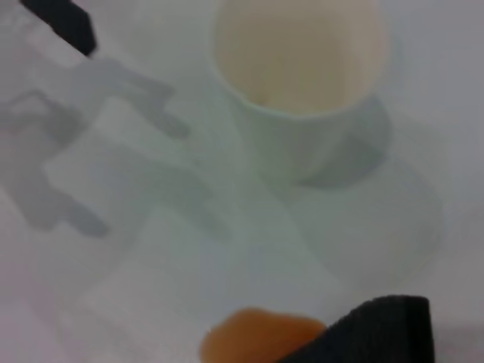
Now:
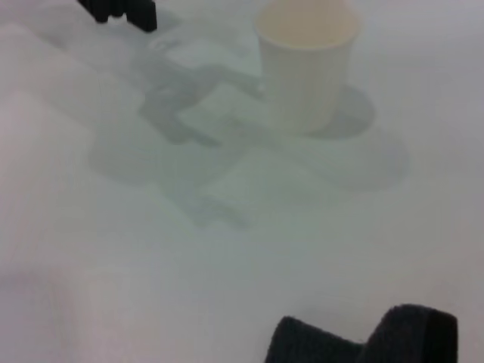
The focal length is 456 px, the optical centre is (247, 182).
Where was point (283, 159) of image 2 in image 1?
[269, 222]
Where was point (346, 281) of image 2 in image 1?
out of view
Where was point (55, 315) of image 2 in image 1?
out of view
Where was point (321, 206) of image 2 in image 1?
[327, 300]
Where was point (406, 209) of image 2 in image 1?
[438, 294]
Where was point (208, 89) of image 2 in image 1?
[150, 98]
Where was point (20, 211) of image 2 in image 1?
out of view
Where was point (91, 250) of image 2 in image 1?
out of view
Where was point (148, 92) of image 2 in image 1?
[63, 112]
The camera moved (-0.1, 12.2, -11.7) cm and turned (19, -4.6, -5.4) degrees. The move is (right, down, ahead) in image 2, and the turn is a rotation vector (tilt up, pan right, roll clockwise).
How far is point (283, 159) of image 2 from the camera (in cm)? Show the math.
In image 1: (269, 222)
Lens distortion: small
With the camera's turn undone = (269, 222) rotated by (-19, 4.6, 5.4) degrees = (298, 390)
Parallax in y = 390 - 159 = 231 px
Pixels from centre = 390 - 182 = 208 px
Depth = (focal length * move down - pixels from centre * move ahead) / parallax = (456 * 12.2 - 208 * (-11.7)) / 231 = (5563.2 - (-2433.6)) / 231 = 7996.8 / 231 = 34.6 cm
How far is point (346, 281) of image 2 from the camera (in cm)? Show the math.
In image 1: out of view, so can't triangulate
Depth by eye ≈ 27.6 cm
